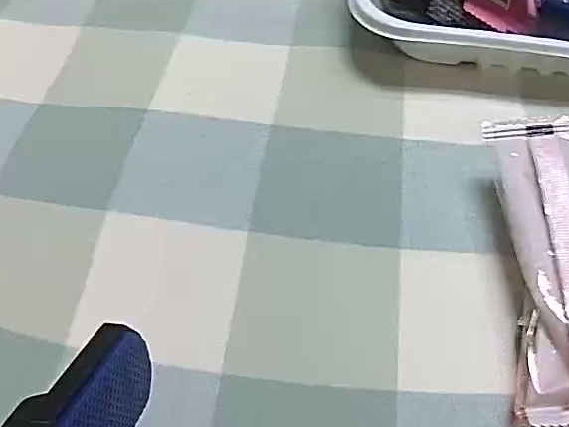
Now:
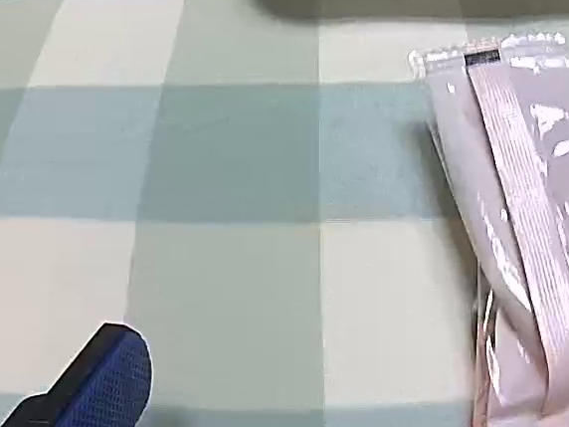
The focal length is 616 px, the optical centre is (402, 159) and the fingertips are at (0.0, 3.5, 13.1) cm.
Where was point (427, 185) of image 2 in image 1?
[489, 228]
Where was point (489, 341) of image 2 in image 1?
[531, 346]
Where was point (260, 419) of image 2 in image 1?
[343, 395]
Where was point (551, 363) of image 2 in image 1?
out of view
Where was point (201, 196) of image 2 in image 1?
[302, 218]
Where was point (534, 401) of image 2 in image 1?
[563, 394]
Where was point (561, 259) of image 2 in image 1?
out of view
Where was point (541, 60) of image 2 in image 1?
out of view
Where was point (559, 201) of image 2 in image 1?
out of view
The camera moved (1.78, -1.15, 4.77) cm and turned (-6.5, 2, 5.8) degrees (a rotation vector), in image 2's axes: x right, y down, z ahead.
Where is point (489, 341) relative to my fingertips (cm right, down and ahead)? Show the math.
Same point in image 1: (531, 346)
Lens distortion: small
Without the rotation = (531, 346) rotated by (6.5, -2, -5.8) degrees = (520, 259)
Shift in y = 259 − 341 = -82 px
Pixels from centre = 259 − 159 = 100 px
Depth = (focal length × move down − pixels from centre × move ahead) / shift = (616 × (-1.15) − 100 × 4.77) / (-82) = (-708.4 − 477) / (-82) = -1185.4 / (-82) = 14.5 cm
Right of the camera ≈ 2.1 cm
Down from the camera ≈ 4.4 cm
From the fingertips = (right, down, depth) − fingertips = (2.1, 4.4, 14.5) − (0.0, 3.5, 13.1) = (2.1, 0.9, 1.4) cm
Between the fingers? maybe
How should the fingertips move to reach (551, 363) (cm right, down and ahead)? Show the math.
Same point in image 1: out of view, so can't triangulate
Depth ≈ 14.1 cm
Right of the camera ≈ 3.6 cm
Down from the camera ≈ 5.0 cm
From the fingertips = (right, down, depth) − fingertips = (3.6, 5.0, 14.1) − (0.0, 3.5, 13.1) = (3.6, 1.5, 1.0) cm
Between the fingers? maybe
